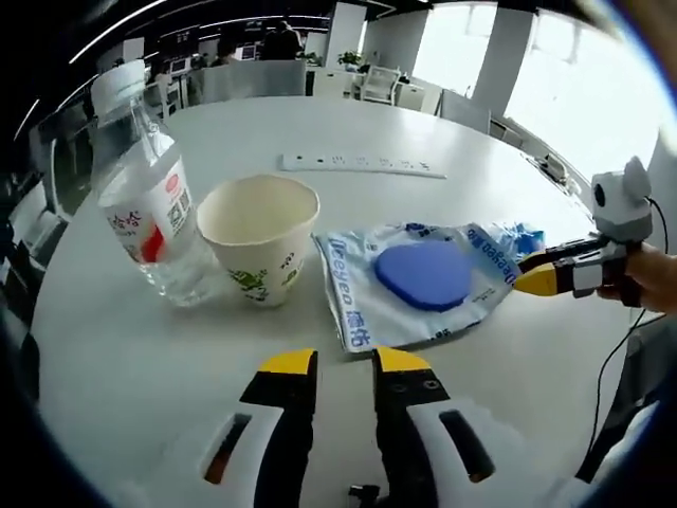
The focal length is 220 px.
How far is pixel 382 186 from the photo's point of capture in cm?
30.3

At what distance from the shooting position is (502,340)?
0.169m

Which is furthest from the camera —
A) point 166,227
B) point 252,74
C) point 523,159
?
point 523,159

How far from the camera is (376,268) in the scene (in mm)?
188

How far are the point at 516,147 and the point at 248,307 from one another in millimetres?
2592

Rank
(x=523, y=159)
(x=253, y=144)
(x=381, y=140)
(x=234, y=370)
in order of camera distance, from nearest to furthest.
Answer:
(x=234, y=370) → (x=253, y=144) → (x=381, y=140) → (x=523, y=159)

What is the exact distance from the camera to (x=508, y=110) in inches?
65.93

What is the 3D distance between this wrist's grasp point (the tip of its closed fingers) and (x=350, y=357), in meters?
0.036

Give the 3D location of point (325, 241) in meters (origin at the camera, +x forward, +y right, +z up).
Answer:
(0.179, -0.016, 0.008)

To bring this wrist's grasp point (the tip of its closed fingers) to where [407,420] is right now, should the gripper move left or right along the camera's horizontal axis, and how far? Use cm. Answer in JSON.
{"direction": "right", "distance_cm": 2.3}

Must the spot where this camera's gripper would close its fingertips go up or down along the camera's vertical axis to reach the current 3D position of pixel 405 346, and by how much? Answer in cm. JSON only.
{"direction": "down", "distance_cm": 2.4}

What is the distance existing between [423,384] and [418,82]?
4.476 metres

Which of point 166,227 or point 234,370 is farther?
point 234,370

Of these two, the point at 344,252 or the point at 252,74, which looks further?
the point at 252,74

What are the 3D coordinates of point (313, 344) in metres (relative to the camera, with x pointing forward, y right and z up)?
(0.151, -0.023, -0.067)

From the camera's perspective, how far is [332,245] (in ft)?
0.589

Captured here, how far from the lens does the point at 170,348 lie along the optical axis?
12.1 centimetres

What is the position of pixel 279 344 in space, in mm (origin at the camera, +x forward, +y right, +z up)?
(147, -47, -67)

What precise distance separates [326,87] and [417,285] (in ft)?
9.920

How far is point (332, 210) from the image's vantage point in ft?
0.826

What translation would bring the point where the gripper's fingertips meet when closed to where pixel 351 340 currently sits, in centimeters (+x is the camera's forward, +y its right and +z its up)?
(1.8, 0.7, -0.9)

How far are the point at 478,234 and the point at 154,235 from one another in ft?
0.996

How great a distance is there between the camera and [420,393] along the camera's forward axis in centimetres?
6.9

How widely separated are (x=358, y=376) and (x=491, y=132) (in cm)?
241.1

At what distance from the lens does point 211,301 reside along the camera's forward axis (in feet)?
0.514

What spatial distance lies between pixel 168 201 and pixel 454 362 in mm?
226

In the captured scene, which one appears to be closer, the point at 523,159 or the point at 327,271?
the point at 327,271
